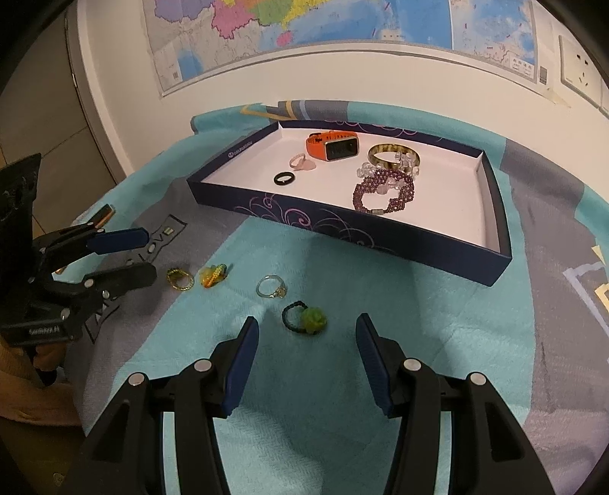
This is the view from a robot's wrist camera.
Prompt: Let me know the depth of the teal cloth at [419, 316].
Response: 12.5cm

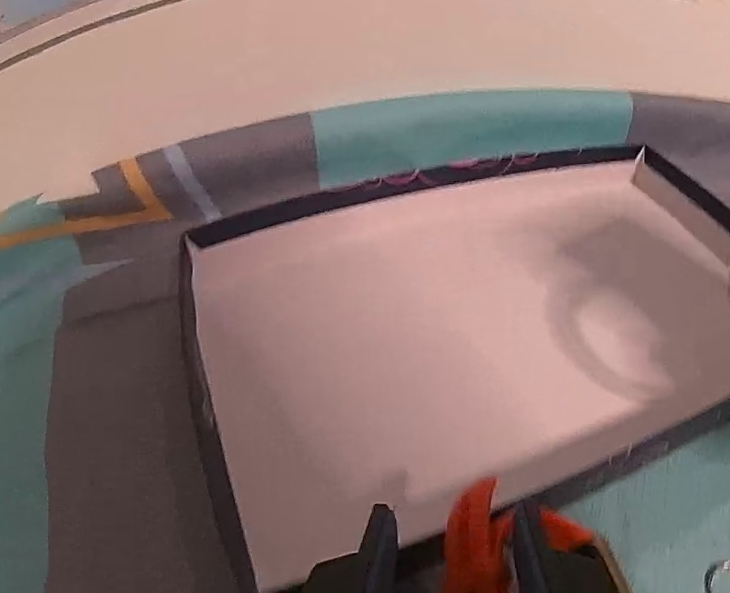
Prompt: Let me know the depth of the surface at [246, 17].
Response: 27.6cm

